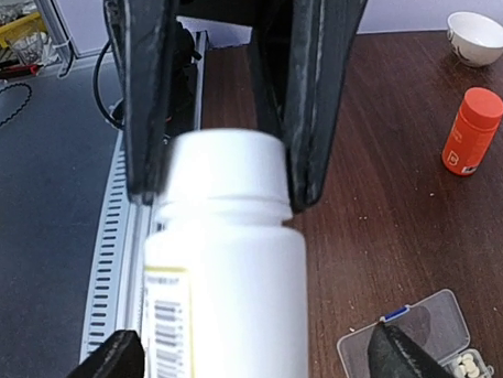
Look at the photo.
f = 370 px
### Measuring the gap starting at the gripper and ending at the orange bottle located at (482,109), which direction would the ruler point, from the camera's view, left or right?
right

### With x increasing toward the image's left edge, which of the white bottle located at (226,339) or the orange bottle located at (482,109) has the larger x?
the white bottle

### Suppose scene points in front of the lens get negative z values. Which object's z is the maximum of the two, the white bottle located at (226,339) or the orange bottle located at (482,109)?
the white bottle

